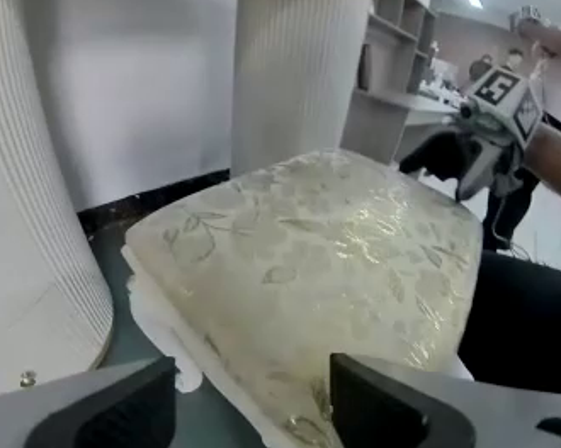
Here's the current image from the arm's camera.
**Question:** camera to the spot at (357, 82) longer than camera to the spot at (169, 46)?
**Answer:** yes

**Question:** What distance is there between the spot at (169, 46) and the spot at (357, 82)? Use inches. Round it.
**Answer:** 35 inches

**Question:** I need to know which is nearer the camera, the spot at (107, 36) or the spot at (471, 121).
**Answer:** the spot at (471, 121)

**Question:** What is the depth value of the spot at (327, 29)? Use inches. Round it.
**Answer:** 18 inches

**Question:** Pick the farther one: the spot at (145, 9) or the spot at (383, 141).
**Answer:** the spot at (383, 141)

**Question:** how far the spot at (383, 141) from the spot at (327, 29)
Use inches. Round it.
**Answer:** 31 inches

